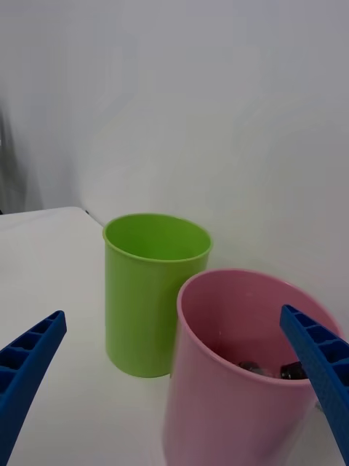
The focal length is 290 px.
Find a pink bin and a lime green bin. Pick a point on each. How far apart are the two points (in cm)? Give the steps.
Pink bin: at (210, 408), depth ≈ 25.5 cm
Lime green bin: at (145, 267), depth ≈ 36.2 cm
Offset across the image ≈ 13.4 cm
Depth offset = 36.2 - 25.5 = 10.7 cm
Total distance = sqrt(offset across the image^2 + depth offset^2) = sqrt(13.4^2 + 10.7^2) = 17.1 cm
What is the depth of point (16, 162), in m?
1.810
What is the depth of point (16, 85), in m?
1.481
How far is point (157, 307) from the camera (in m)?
0.394
